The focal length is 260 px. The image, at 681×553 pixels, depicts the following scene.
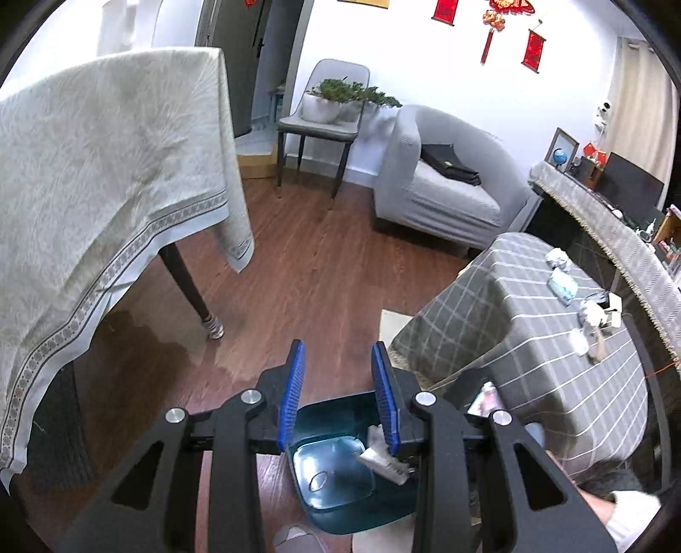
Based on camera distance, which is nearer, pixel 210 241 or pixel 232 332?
pixel 232 332

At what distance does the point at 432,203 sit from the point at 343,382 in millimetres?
847

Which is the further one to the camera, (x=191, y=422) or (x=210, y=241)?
(x=210, y=241)

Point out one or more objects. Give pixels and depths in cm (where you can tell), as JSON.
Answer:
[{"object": "pale cloth", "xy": [107, 192]}, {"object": "bin", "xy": [332, 413]}, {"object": "wrapper", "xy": [383, 460], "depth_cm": 26.7}, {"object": "gray sofa", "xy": [447, 187], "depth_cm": 105.0}, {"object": "plant", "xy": [336, 98], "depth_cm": 102.9}]

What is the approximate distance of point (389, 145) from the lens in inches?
44.97

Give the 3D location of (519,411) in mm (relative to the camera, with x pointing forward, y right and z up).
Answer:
(217, 204, -147)

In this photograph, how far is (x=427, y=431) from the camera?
69 millimetres

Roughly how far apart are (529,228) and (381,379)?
183.5 cm

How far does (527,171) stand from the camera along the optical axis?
137.6 cm

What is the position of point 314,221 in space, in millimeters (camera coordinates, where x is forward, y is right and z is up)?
(1267, -118, 298)

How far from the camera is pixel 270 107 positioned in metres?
2.65

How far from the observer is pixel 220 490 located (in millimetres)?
45

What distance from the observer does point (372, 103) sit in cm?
134.9

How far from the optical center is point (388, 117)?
1.39 meters

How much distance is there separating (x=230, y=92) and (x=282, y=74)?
1.15 metres

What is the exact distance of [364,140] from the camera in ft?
5.00

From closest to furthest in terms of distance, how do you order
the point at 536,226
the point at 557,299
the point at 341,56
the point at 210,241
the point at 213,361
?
the point at 557,299 → the point at 213,361 → the point at 210,241 → the point at 341,56 → the point at 536,226

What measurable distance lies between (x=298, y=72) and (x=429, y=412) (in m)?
1.85
